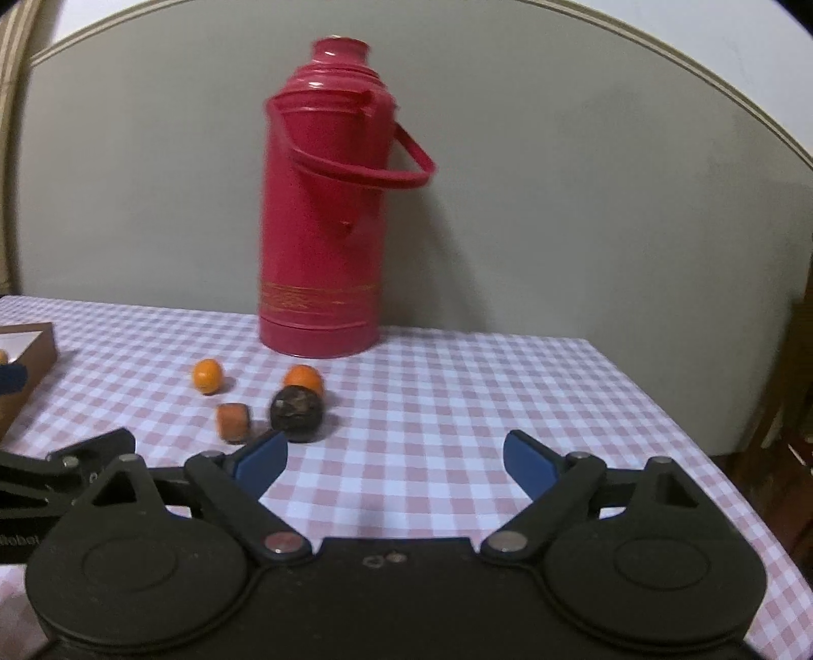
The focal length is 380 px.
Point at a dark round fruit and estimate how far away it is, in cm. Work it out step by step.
Pixel: (298, 408)
Edges: (272, 399), (319, 425)
Apparent size = √((319 - 272)² + (425 - 399)²) = 54 px
Physical size ≈ 4.0 cm
Distance = focal length · physical size / apparent size = 380 · 4.0 / 54 = 28.1 cm
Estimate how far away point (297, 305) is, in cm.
39.2
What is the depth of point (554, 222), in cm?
50.4
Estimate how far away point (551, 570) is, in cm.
4.7
